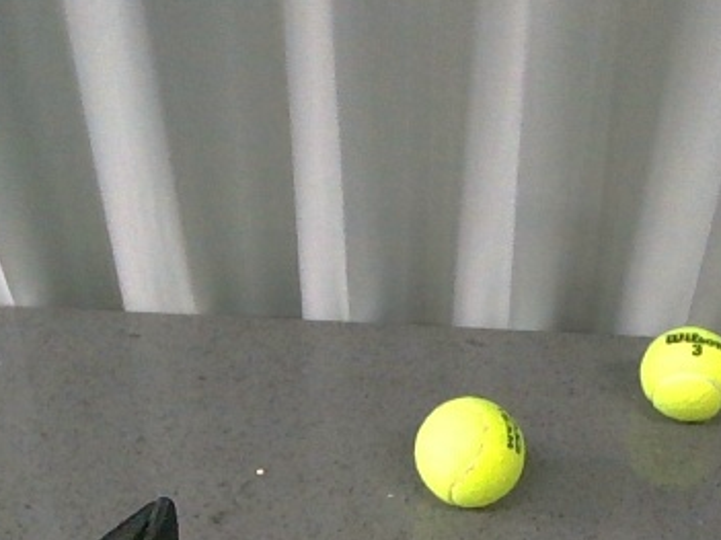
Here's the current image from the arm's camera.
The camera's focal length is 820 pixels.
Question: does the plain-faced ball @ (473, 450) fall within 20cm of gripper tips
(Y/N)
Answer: N.

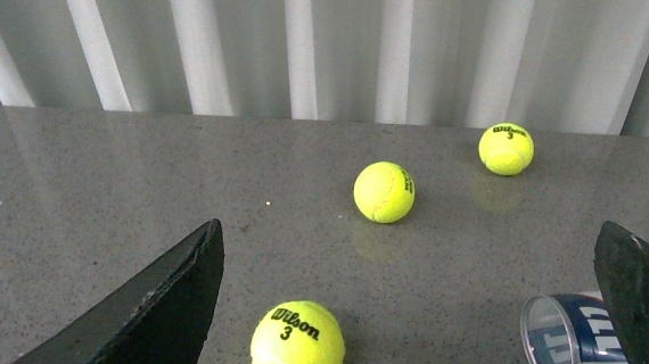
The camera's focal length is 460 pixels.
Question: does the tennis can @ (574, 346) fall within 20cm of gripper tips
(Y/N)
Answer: N.

